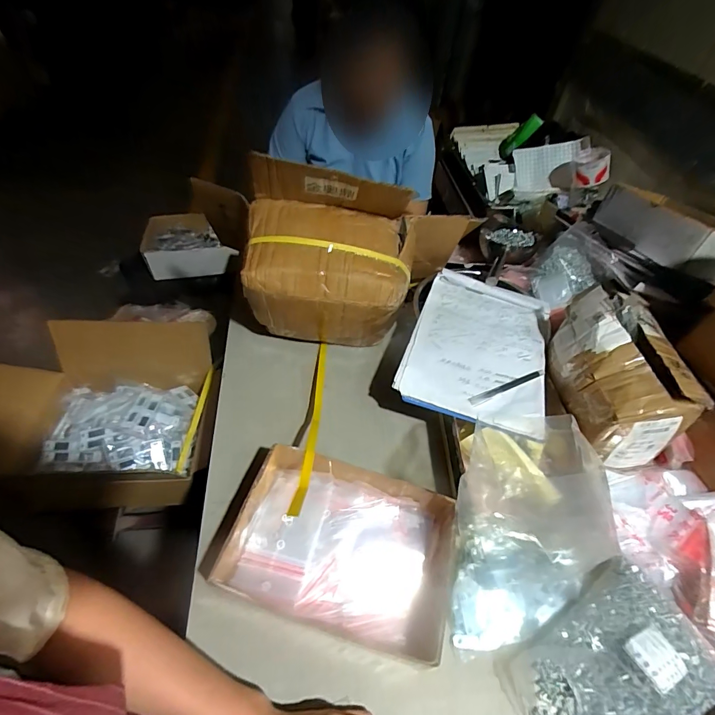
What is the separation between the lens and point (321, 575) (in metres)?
0.472

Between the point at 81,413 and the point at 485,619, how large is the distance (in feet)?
2.615

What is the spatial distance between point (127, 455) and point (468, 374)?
642 millimetres

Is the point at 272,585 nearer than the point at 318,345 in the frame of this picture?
Yes

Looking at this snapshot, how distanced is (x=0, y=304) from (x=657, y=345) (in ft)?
7.649

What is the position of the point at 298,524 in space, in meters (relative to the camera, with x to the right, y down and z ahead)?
(-0.075, 0.214, 0.510)

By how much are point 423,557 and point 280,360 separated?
380 millimetres

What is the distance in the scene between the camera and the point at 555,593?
0.478 meters

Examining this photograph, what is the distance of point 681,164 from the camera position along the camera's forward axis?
2.999 ft

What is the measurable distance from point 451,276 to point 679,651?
591 millimetres

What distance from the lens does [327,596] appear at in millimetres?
459

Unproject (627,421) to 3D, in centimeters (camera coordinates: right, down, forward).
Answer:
(35.2, 8.3, 51.9)

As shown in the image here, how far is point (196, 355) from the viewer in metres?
0.836

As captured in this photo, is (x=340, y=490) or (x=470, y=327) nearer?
(x=340, y=490)

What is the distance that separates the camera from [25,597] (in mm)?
280

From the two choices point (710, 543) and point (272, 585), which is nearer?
point (272, 585)

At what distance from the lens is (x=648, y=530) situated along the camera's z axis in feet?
1.807

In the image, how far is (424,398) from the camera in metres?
0.574

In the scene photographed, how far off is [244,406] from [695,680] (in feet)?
2.057

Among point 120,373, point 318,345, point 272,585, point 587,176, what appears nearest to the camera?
point 272,585

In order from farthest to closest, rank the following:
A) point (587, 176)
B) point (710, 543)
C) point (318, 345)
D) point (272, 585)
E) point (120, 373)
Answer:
point (587, 176)
point (120, 373)
point (318, 345)
point (710, 543)
point (272, 585)

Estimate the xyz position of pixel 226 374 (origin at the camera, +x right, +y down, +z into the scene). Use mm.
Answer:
(-225, 29, 681)

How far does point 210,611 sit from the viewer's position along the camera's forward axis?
0.452 meters
